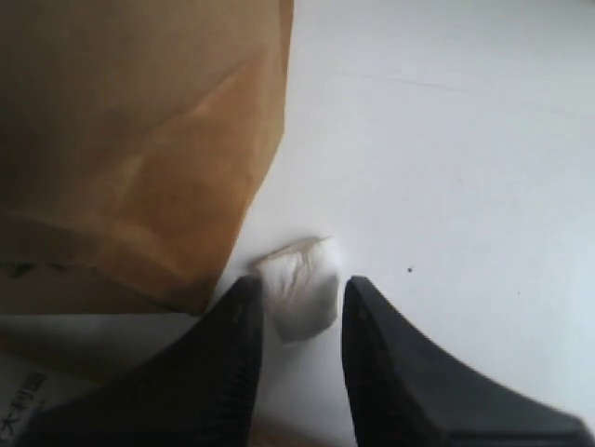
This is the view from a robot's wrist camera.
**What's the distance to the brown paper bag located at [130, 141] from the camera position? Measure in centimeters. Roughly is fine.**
Depth: 7 centimeters.

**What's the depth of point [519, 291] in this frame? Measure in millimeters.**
Estimated at 138 millimeters.

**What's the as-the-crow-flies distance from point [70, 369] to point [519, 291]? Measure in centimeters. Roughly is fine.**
Estimated: 14 centimeters.

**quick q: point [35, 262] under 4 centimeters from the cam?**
nope

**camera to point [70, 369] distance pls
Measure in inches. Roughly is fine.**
About 6 inches from the camera.

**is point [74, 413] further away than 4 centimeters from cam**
yep

